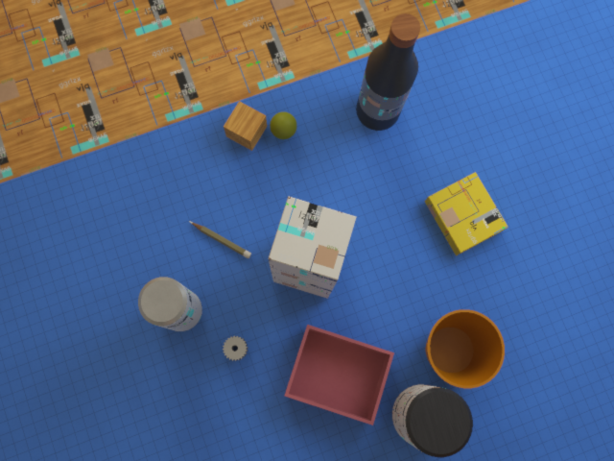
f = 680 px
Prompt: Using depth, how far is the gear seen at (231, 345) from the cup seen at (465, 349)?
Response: 294 millimetres

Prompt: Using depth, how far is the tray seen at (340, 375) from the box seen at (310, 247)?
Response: 235 millimetres

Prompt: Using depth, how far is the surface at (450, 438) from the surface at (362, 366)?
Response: 156 millimetres

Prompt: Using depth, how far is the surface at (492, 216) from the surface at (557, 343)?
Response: 182 millimetres

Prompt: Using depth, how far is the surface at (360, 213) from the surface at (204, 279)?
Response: 219 millimetres

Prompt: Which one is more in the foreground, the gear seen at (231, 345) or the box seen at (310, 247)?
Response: The box

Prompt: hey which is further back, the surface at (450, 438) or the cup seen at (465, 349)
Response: The cup seen at (465, 349)

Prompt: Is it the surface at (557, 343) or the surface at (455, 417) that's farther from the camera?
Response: The surface at (557, 343)

